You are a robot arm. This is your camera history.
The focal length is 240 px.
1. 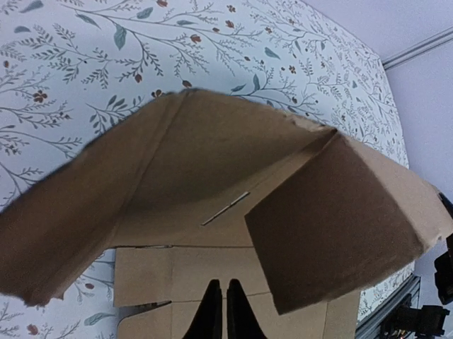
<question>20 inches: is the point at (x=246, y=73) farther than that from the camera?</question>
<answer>nope</answer>
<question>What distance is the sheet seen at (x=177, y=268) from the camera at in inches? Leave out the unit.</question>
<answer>8.6</answer>
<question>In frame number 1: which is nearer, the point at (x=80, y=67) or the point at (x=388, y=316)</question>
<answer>point at (x=80, y=67)</answer>
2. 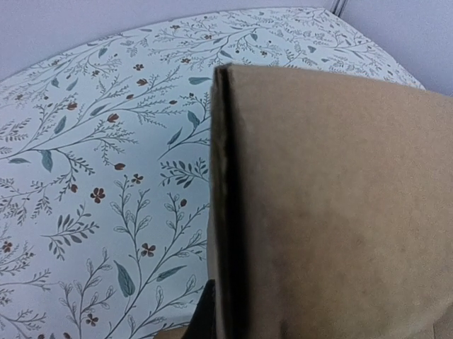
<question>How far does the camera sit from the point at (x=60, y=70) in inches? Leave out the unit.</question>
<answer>12.7</answer>
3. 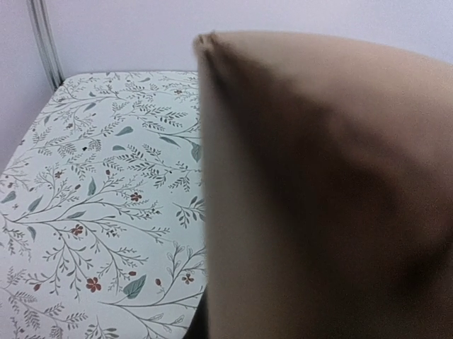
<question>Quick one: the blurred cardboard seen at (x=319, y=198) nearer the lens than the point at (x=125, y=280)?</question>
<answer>yep</answer>
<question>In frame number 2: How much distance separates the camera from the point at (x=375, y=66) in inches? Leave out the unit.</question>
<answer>17.4</answer>
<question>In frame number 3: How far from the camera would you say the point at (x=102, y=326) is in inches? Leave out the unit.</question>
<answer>7.6</answer>
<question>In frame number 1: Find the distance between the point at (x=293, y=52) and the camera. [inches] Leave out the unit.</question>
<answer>15.0</answer>
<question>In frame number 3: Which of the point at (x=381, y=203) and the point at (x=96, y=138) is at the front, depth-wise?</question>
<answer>point at (x=381, y=203)</answer>
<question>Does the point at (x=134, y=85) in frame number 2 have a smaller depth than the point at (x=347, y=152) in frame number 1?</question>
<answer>nope</answer>
